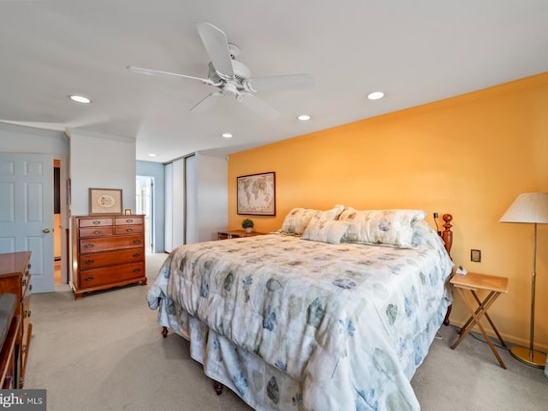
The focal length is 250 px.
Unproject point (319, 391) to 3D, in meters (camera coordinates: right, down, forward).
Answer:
(0.20, 0.79, 1.07)

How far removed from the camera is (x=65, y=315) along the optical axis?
300 cm

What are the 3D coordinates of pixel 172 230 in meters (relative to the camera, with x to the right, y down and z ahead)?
(-2.40, 0.60, 6.25)

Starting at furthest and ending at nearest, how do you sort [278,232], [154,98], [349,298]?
[278,232] > [154,98] > [349,298]

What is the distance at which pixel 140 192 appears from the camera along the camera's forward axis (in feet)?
23.8

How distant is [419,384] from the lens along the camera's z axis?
5.62ft

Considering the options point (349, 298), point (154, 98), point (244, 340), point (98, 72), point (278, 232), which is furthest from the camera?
point (278, 232)

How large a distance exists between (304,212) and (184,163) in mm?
3465

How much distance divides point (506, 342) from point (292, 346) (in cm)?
225

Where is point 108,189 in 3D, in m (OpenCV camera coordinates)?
(-2.55, -0.25, 4.09)

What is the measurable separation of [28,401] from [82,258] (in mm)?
3015

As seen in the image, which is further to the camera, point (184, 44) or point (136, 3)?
point (184, 44)

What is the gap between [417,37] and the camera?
158 cm

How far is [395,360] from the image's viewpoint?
1.13 meters

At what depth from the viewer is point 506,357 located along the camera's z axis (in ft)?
6.44

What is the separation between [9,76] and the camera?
2218 millimetres

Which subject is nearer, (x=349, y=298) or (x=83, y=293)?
(x=349, y=298)

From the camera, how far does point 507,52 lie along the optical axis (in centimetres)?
173

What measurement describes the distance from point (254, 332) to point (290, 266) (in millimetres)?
457

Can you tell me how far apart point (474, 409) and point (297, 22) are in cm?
258

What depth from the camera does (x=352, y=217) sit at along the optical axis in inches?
112

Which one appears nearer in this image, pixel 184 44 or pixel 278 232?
pixel 184 44

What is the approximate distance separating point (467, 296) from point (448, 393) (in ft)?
3.63
